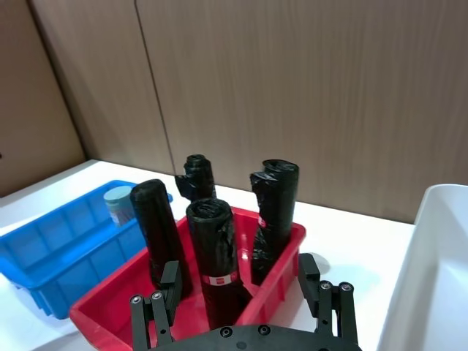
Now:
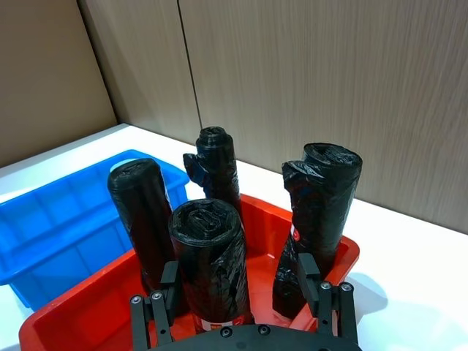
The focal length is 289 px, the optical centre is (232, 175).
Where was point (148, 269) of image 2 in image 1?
[158, 261]
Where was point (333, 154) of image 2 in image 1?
[281, 165]
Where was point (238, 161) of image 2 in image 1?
hidden
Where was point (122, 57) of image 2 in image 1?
[92, 100]
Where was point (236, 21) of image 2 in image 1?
[199, 73]
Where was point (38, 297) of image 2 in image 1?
[59, 303]
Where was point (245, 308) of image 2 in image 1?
[237, 267]
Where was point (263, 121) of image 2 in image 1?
[225, 149]
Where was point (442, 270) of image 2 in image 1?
[364, 243]
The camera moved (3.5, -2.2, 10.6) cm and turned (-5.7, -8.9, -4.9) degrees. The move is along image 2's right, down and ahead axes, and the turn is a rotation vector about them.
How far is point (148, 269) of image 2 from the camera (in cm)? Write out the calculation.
Same point in image 1: (158, 261)
Lens distortion: small
Corrected for the turn = (158, 261) rotated by (5.7, 8.9, 4.9) degrees = (200, 224)
Parallax in x = 200 - 148 = 52 px
Pixels from centre = 200 - 232 = -32 px
Depth = (focal length * move right - pixels from centre * move ahead) / parallax = (289 * 3.5 - (-32) * 10.6) / 52 = (1011.5 - (-339.2)) / 52 = 1350.7 / 52 = 26.0 cm
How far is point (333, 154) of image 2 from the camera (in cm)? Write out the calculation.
Same point in image 1: (281, 165)
Lens distortion: small
Corrected for the turn = (281, 165) rotated by (5.7, 8.9, 4.9) degrees = (331, 141)
Parallax in y = 141 - 154 = -13 px
Pixels from centre = 141 - 175 = -34 px
Depth = (focal length * move down - pixels from centre * move ahead) / parallax = (289 * (-2.2) - (-34) * 10.6) / (-13) = (-635.8 - (-360.4)) / (-13) = -275.4 / (-13) = 21.2 cm
